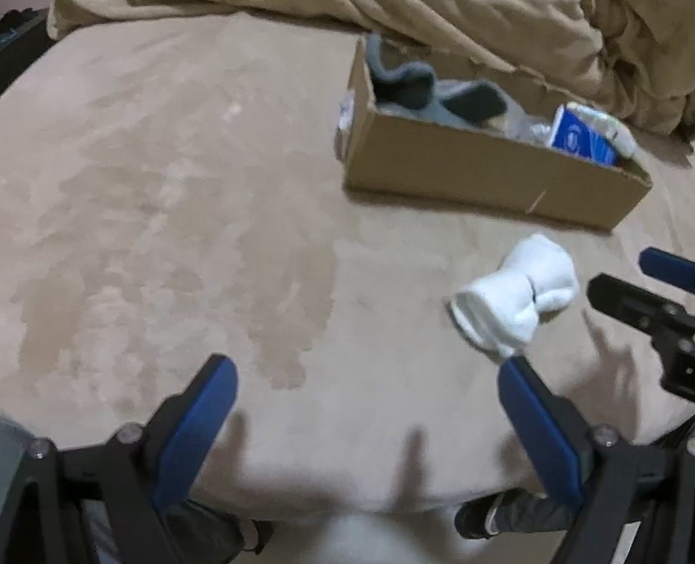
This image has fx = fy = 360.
Operator: Next, the distance between the surface at 137,444 and the surface at 488,489. I need it in centimeters. Format: JSON
Robot: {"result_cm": 20}
Operator: Next, the distance between the surface at 274,215 and the surface at 403,54. I need it in centimeters. Format: JSON
Robot: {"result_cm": 17}
Operator: Next, the distance between the surface at 255,124 and the surface at 282,252. I need it in centimeters. Format: JSON
Robot: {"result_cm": 12}
Operator: What's the range from the camera to the surface at 255,124 in centimeters? Format: JSON
Robot: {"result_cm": 26}
Operator: Looking at this photo, what's the depth of the surface at 137,444 in centimeters? Format: JSON
Robot: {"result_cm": 7}
Operator: Does the camera see the surface at 403,54 from a shorter distance than the surface at 274,215? Format: JSON
Robot: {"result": false}
Operator: Give me the range from the camera to the surface at 488,489. I need it in centimeters. Format: JSON
Robot: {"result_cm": 18}
Operator: Give the depth of the surface at 282,252 relative to the camera. I need it in centimeters. Format: JSON
Robot: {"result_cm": 21}
